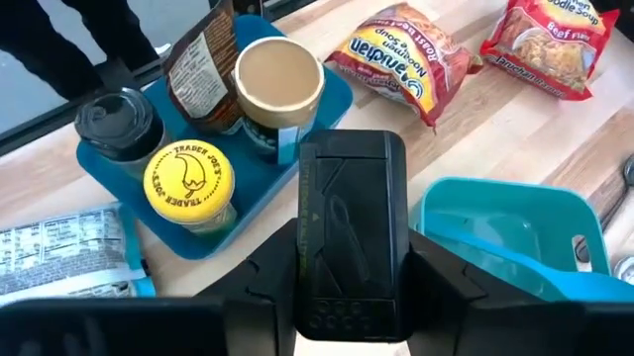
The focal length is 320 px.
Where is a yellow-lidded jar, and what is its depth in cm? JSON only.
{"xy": [186, 178], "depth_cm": 18.1}
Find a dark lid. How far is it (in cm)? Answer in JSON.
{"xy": [120, 120], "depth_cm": 19.0}
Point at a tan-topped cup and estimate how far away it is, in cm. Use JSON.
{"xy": [280, 76], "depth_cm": 21.0}
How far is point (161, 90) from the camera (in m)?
0.255
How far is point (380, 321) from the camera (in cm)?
7.6
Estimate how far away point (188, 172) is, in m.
0.182
